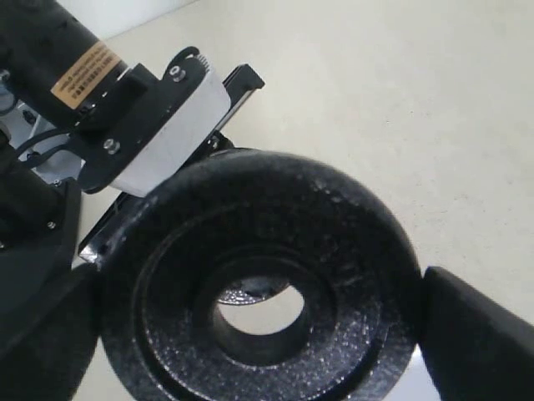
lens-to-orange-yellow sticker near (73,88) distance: 19.8 centimetres
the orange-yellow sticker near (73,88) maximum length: 3.6 centimetres
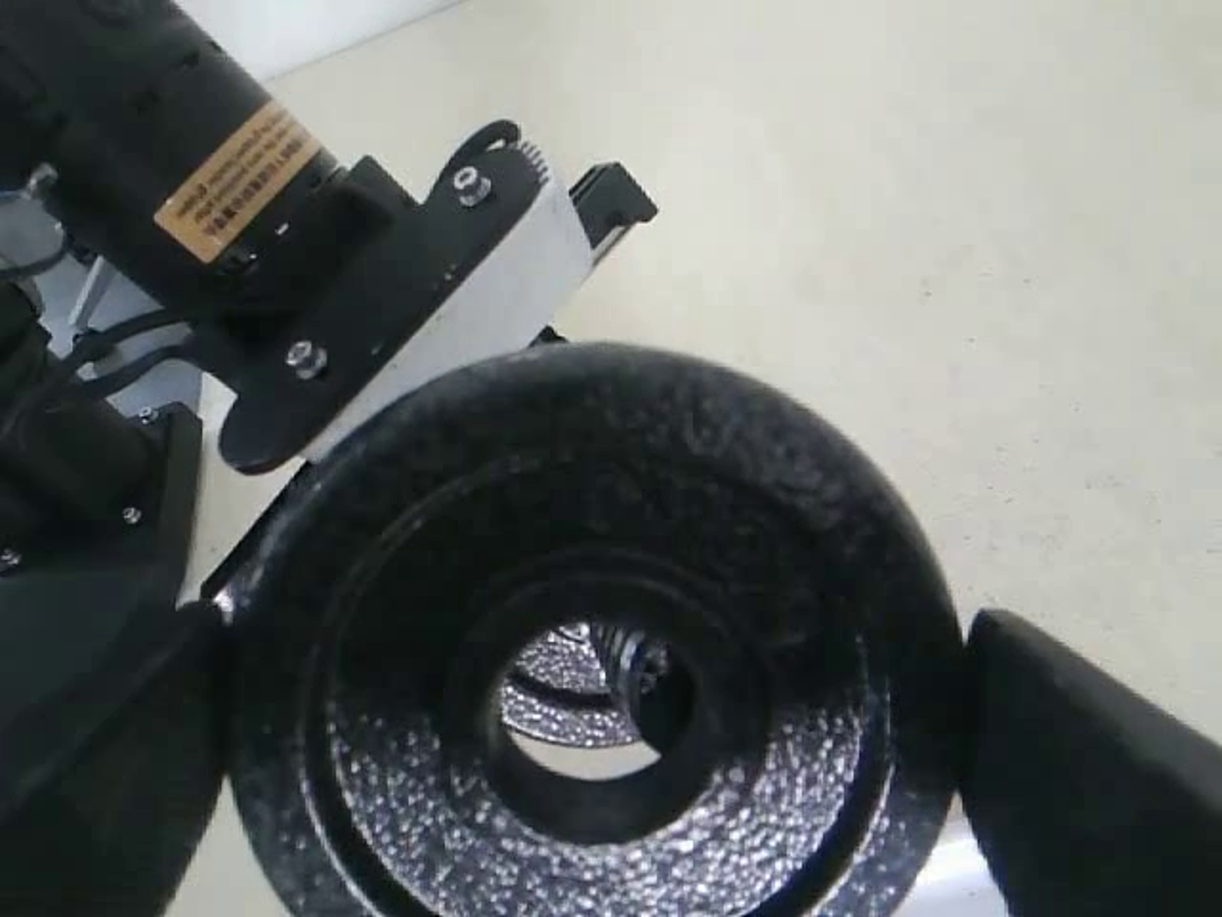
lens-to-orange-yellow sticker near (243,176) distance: 18.4 centimetres
